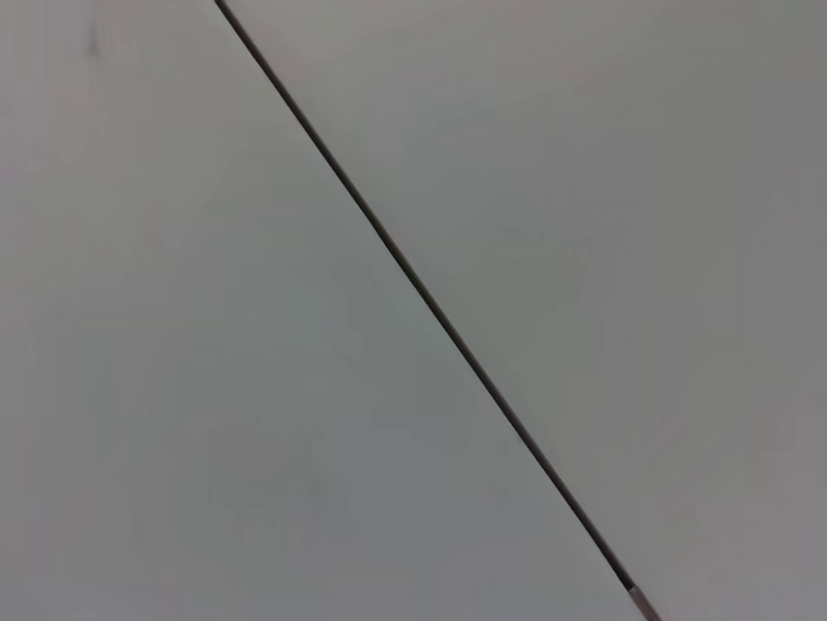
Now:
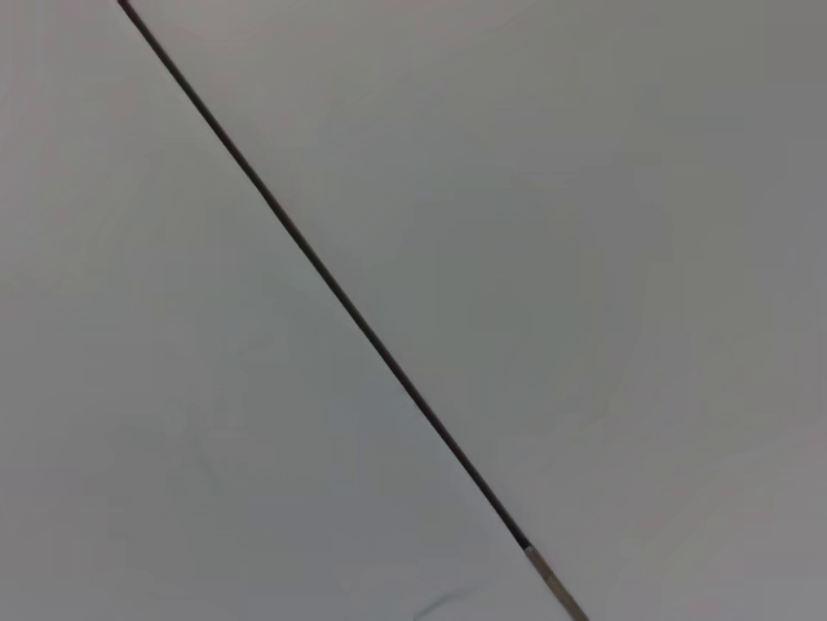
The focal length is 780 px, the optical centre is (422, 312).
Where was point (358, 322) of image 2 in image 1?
[464, 352]
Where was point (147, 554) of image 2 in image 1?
[257, 573]
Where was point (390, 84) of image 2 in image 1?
[500, 118]
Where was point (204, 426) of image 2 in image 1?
[314, 449]
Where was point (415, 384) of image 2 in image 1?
[519, 416]
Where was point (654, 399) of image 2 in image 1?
[768, 440]
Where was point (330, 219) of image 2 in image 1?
[438, 250]
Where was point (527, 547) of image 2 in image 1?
[632, 588]
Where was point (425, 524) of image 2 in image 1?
[528, 558]
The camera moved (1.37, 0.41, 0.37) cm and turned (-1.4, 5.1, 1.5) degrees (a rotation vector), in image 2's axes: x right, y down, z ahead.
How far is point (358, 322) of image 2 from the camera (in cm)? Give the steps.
Match in image 1: (464, 352)
Lens distortion: small
With the camera's turn undone = (464, 352) rotated by (1.4, -5.1, -1.5) degrees = (395, 333)
Parallax in x = 395 - 358 = 37 px
Pixels from centre = 395 - 422 = -27 px
Depth = (focal length * move right - pixels from centre * move ahead) / parallax = (780 * 1.37 - (-27) * 0.37) / 37 = (1068.6 - (-9.99)) / 37 = 1078.59 / 37 = 29.2 cm
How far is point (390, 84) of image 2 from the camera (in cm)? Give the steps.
Match in image 1: (500, 118)
Lens distortion: small
With the camera's turn undone = (500, 118) rotated by (1.4, -5.1, -1.5) degrees = (425, 98)
Parallax in x = 425 - 390 = 35 px
Pixels from centre = 425 - 422 = 3 px
Depth = (focal length * move right - pixels from centre * move ahead) / parallax = (780 * 1.37 - 3 * 0.37) / 35 = (1068.6 - 1.11) / 35 = 1067.49 / 35 = 30.5 cm
